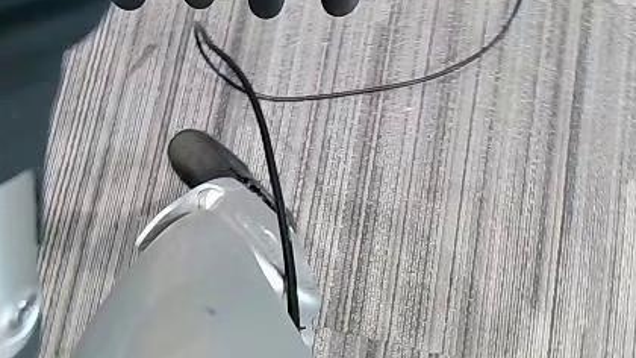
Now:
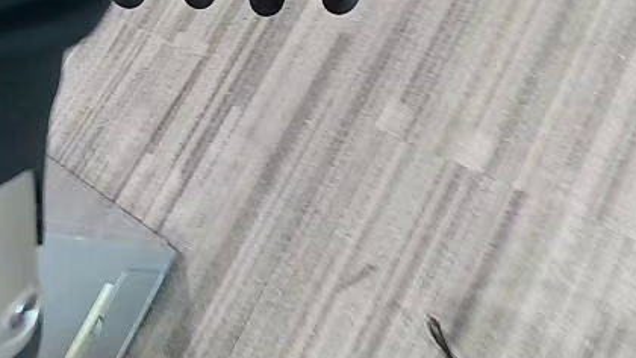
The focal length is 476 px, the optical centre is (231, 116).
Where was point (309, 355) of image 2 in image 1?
[115, 139]
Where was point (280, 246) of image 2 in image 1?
hidden
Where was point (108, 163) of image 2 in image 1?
out of view
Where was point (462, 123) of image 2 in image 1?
out of view
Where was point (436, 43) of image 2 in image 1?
out of view
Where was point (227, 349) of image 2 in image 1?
hidden
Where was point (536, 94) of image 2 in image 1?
out of view
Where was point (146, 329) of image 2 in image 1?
out of view
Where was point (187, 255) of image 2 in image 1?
out of view
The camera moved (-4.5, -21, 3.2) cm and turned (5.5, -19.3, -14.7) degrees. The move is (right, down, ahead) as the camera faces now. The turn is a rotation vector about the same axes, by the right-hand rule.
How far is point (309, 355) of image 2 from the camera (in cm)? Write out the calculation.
Match in image 1: (115, 139)
Lens distortion: small
Corrected for the turn = (115, 139) rotated by (-5.5, 19.3, 14.7) degrees = (268, 175)
Parallax in y = 175 - 355 = -180 px
Pixels from centre = 175 - 116 = 59 px
Depth = (focal length × move down - pixels from centre × move ahead) / parallax = (476 × (-21) - 59 × 3.2) / (-180) = (-9996 - 188.8) / (-180) = -10184.8 / (-180) = 56.6 cm
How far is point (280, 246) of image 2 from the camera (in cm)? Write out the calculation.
Match in image 1: hidden, so can't triangulate
Depth by eye ≈ 61.6 cm
